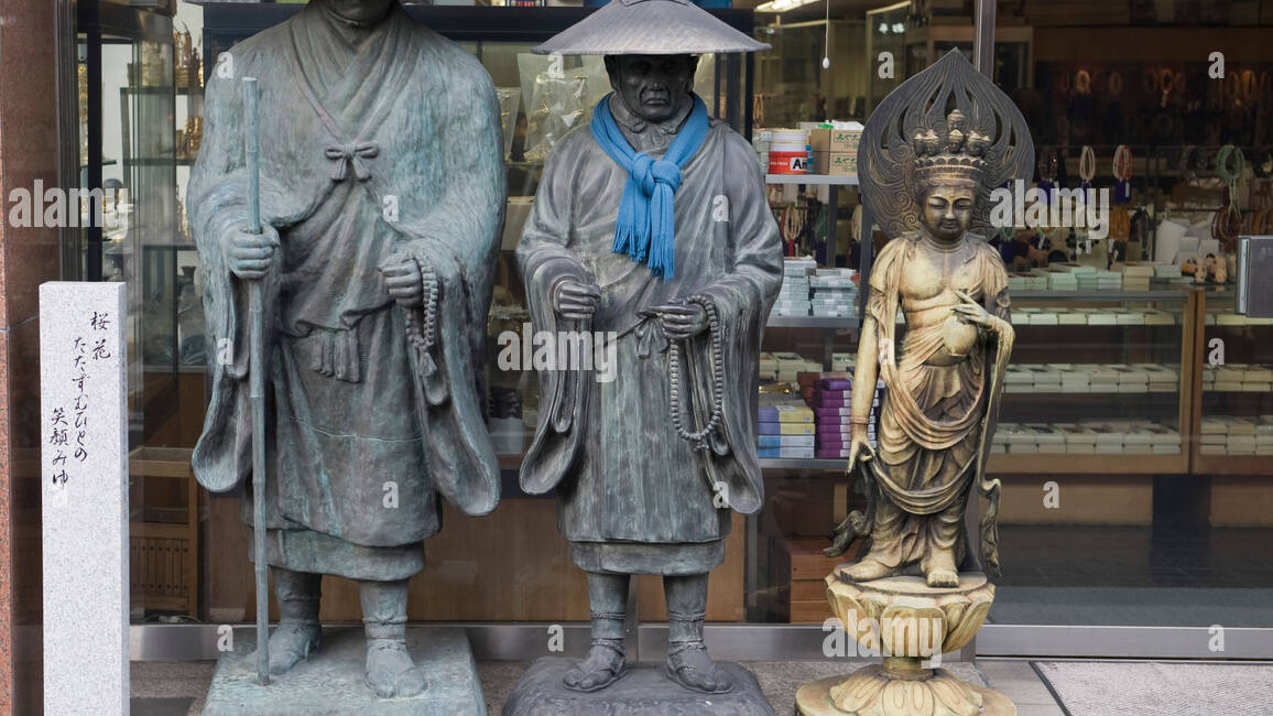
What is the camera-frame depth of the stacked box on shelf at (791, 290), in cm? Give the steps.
Edge pixels: (798, 257), (790, 316)
Physical size parallel to the image plane ~ 22.7 cm
Apparent size = sqrt((798 - 790)**2 + (316 - 257)**2) = 60 px
Focal length ~ 1680 px
Depth = focal length * physical size / apparent size = 1680 * 22.7 / 60 = 635.6 cm
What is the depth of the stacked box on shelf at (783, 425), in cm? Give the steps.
Edge pixels: (786, 399), (786, 459)
Physical size parallel to the image plane ~ 23.0 cm
Apparent size = 459 - 399 = 60 px
Depth = focal length * physical size / apparent size = 1680 * 23.0 / 60 = 644.0 cm
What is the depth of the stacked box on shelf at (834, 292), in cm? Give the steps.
Edge pixels: (810, 292), (859, 292)
Physical size parallel to the image plane ~ 18.5 cm
Apparent size = 859 - 810 = 49 px
Depth = focal length * physical size / apparent size = 1680 * 18.5 / 49 = 634.3 cm
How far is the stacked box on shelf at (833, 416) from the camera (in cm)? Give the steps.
Edge pixels: (831, 372), (830, 458)
Physical size parallel to the image plane ~ 32.7 cm
Apparent size = sqrt((831 - 830)**2 + (458 - 372)**2) = 86 px
Depth = focal length * physical size / apparent size = 1680 * 32.7 / 86 = 638.8 cm
